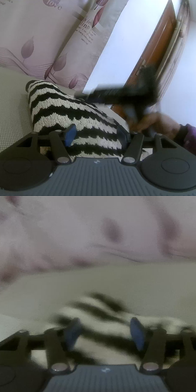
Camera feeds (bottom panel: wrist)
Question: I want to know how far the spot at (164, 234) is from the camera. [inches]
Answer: 12.9

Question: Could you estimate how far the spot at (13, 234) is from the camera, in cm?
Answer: 57.8

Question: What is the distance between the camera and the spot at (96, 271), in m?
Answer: 0.428

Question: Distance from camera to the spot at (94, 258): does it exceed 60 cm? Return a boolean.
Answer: False

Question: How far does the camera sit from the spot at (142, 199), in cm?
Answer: 29.7

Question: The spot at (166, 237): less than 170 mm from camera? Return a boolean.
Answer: False

